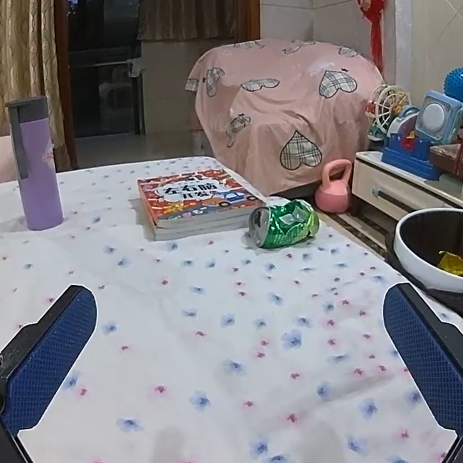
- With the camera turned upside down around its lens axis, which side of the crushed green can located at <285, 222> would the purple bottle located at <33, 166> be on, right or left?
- right
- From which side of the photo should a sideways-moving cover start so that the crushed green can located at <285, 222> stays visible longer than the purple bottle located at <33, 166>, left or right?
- left
